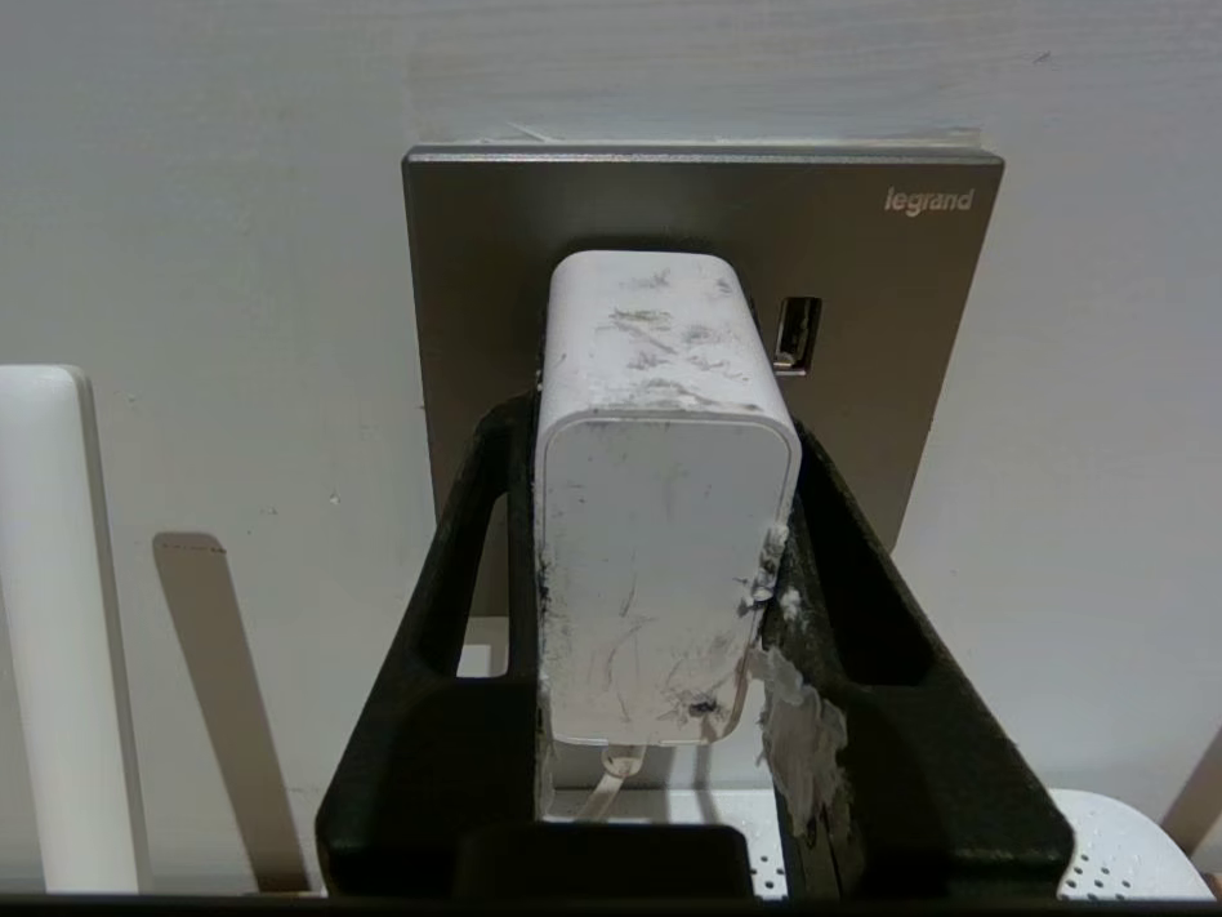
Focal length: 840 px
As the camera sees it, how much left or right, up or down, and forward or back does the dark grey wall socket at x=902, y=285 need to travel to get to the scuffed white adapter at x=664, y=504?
Left 4.3 cm, down 3.4 cm, back 3.4 cm.

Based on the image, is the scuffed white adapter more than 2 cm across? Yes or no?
Yes.

